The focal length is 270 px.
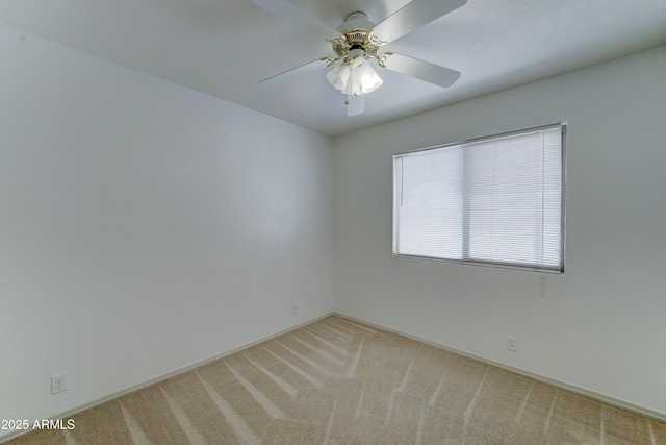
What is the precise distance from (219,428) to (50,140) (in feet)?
7.19

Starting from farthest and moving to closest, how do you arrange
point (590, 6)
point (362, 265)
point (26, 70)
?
point (362, 265), point (26, 70), point (590, 6)

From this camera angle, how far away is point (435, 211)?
2.92 m

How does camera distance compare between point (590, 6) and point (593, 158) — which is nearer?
point (590, 6)

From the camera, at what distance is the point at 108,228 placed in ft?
6.63

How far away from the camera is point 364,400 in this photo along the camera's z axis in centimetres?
202

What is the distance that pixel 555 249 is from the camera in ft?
7.31

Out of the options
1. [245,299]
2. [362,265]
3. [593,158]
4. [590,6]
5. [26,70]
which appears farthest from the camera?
[362,265]

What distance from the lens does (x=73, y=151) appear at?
6.15ft

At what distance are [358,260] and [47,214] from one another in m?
2.91

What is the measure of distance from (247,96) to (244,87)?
0.19 m

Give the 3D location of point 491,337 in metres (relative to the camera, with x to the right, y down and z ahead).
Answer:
(1.47, 1.06, 2.52)

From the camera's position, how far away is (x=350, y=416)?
1.85m

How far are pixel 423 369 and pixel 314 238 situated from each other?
194 cm

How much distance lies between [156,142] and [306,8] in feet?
5.28

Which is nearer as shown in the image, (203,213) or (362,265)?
(203,213)

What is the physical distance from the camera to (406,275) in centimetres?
311

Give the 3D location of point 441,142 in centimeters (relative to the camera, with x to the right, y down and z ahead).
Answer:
(113, -84, 282)

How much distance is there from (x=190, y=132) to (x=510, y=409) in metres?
3.36

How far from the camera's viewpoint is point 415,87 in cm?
234

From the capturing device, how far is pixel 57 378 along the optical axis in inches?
71.5

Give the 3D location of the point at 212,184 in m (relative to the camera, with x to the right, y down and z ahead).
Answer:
(-1.16, -0.36, 2.60)

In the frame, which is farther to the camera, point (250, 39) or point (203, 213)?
point (203, 213)
